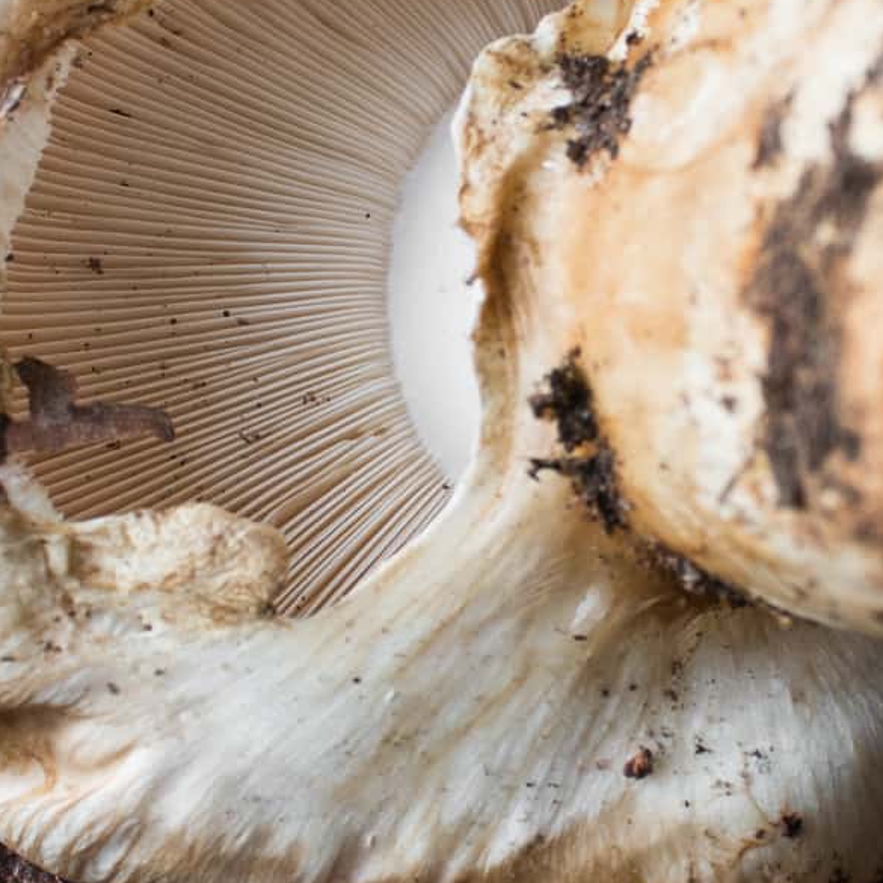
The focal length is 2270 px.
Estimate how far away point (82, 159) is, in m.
0.170
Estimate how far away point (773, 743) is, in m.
0.166
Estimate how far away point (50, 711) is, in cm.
15.7
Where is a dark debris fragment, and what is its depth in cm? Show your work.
Pixel: (580, 444)
Opposite edges: (554, 367), (610, 533)
Size in pixels = √((610 − 554)² + (533 − 367)²) = 175 px
Real size ≈ 1.2 cm
Depth = focal length × real size / size in pixels = 2270 × 1.2 / 175 = 15.6 cm
